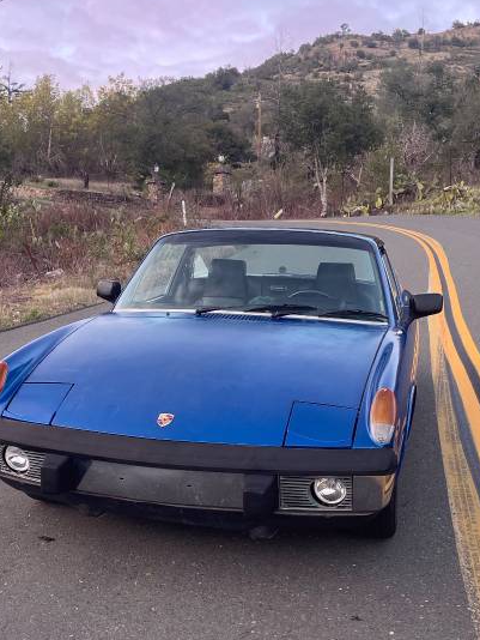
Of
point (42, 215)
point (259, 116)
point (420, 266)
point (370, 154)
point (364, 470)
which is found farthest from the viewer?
point (259, 116)

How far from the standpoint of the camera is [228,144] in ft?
209

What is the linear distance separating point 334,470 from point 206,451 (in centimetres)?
47

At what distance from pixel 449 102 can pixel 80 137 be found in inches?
1103

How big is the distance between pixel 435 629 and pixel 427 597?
22 centimetres

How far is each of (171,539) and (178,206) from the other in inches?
953

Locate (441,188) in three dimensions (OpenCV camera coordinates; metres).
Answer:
(11.27, -7.35, 44.19)

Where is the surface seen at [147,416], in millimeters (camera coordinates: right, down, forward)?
(-365, 381, 2975)

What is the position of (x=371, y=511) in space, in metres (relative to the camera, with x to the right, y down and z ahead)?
(0.49, 0.71, 2.85)

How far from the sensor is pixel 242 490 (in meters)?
2.75

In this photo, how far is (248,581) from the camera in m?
3.00

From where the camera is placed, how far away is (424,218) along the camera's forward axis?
3216 centimetres

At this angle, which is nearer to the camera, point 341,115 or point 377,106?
point 341,115

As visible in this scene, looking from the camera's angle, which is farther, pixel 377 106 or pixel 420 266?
pixel 377 106

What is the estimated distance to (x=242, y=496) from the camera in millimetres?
2752

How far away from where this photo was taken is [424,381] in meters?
6.37

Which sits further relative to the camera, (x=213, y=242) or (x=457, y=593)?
(x=213, y=242)

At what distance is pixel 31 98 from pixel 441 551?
2685 inches

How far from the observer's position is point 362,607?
286cm

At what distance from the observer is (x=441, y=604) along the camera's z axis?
114 inches

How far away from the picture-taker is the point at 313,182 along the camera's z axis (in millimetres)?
48307

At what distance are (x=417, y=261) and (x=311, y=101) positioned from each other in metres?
34.7

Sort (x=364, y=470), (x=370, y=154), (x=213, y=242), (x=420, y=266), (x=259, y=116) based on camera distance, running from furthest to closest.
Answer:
(x=259, y=116) → (x=370, y=154) → (x=420, y=266) → (x=213, y=242) → (x=364, y=470)
